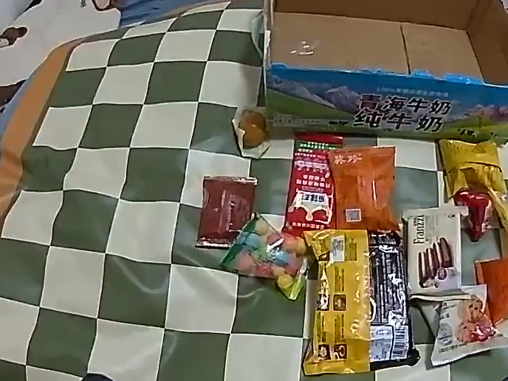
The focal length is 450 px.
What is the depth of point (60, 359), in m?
0.444
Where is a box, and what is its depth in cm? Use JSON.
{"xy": [378, 38], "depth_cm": 65.1}
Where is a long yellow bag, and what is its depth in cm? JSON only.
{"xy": [339, 304], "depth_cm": 47.1}
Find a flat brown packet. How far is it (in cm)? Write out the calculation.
Pixel: (224, 212)
Edge pixels: (200, 210), (254, 214)
Apparent size = √((254 − 200)² + (214 − 210)²) = 54 px
Physical size ≈ 6.4 cm
Distance from the camera = focal length × physical size ÷ apparent size = 450 × 6.4 ÷ 54 = 53.3 cm
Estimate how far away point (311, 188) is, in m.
0.550
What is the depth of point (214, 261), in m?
0.513
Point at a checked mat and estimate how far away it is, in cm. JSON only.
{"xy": [127, 156], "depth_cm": 55.4}
